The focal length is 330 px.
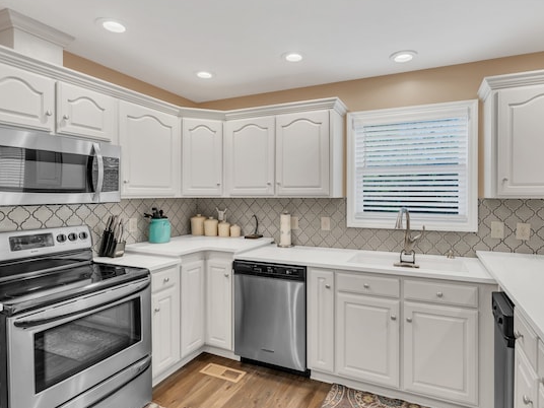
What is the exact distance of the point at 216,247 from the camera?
113 inches

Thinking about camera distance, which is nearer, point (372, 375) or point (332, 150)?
point (372, 375)

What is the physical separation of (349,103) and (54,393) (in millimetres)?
2893

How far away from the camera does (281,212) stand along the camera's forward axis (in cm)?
329

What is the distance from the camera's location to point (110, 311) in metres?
2.03

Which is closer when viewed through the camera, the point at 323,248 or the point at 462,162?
the point at 462,162

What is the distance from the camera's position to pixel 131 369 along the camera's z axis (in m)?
2.14

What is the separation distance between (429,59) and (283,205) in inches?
70.2

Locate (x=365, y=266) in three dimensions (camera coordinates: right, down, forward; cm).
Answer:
(67, 44, 230)

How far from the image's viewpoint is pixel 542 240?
230cm

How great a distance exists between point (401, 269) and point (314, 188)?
1.01m

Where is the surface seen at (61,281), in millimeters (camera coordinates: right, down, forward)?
(-1220, 452, 1983)

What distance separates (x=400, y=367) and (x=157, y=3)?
9.01ft

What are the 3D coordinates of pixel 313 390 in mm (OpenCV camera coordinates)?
(309, 1381, 2425)

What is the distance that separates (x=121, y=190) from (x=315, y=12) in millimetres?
1879

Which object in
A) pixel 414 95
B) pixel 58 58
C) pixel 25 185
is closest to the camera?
pixel 25 185

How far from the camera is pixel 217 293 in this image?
286 centimetres

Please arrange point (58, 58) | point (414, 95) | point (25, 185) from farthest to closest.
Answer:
point (414, 95)
point (58, 58)
point (25, 185)

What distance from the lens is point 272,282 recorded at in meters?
2.60

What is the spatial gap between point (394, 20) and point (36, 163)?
2293mm

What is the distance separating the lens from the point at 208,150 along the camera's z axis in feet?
10.7

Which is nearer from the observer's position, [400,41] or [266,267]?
[400,41]

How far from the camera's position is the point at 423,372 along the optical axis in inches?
84.3
